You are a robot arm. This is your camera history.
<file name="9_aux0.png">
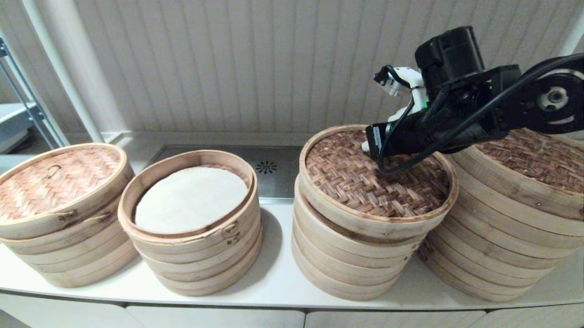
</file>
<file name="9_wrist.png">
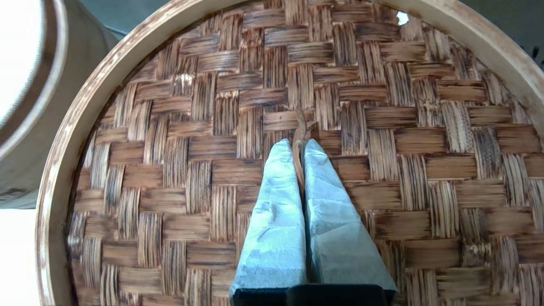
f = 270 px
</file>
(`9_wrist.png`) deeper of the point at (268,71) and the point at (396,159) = point at (268,71)
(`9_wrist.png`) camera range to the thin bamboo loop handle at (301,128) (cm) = 14.8
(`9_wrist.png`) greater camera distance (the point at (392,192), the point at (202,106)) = point at (202,106)
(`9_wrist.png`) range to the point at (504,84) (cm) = 14.2
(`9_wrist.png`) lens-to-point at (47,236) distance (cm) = 14.7
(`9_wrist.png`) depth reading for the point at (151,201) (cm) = 15.3
